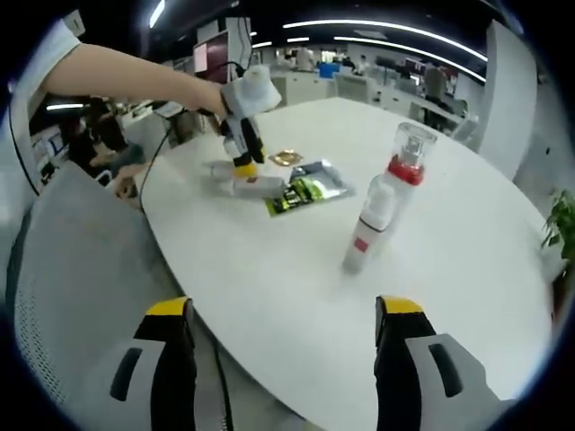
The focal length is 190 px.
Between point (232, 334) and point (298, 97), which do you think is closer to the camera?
point (232, 334)

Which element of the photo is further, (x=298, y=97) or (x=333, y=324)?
(x=298, y=97)

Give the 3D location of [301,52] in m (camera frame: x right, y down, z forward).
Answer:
(0.422, -4.030, 3.386)

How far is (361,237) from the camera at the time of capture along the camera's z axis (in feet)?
0.589

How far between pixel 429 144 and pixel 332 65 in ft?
9.811

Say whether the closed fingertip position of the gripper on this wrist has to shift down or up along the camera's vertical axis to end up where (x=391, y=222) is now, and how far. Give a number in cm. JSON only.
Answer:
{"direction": "up", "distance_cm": 4.8}

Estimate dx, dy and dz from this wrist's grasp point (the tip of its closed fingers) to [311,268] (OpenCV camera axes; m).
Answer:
(0.022, 0.009, 0.101)

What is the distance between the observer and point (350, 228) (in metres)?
0.270

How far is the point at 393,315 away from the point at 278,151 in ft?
1.429

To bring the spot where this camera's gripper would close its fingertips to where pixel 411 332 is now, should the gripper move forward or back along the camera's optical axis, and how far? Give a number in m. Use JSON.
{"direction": "back", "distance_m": 0.066}

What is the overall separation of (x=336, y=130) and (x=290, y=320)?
0.559m

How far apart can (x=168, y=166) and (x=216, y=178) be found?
0.202 m

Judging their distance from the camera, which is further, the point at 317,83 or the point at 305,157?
the point at 317,83

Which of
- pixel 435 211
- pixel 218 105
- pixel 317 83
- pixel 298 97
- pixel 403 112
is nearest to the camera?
pixel 218 105

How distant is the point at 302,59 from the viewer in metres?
3.526

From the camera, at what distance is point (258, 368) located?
0.145 m

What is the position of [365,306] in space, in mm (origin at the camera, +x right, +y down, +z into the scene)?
(93, 104, 187)

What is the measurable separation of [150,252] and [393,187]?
353mm

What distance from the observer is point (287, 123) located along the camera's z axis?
0.609m

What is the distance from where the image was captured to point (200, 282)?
21.6 centimetres

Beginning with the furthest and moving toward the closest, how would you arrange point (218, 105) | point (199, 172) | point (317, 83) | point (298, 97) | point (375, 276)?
point (298, 97)
point (317, 83)
point (199, 172)
point (218, 105)
point (375, 276)

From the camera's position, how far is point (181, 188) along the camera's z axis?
1.197ft

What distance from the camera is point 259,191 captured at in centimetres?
31.9

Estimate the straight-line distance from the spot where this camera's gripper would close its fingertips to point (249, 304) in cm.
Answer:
9.7

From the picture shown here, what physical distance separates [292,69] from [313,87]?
2381 mm

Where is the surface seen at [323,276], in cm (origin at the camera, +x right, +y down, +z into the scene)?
(4.8, 7.3, 22.0)

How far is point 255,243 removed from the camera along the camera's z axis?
0.259 metres
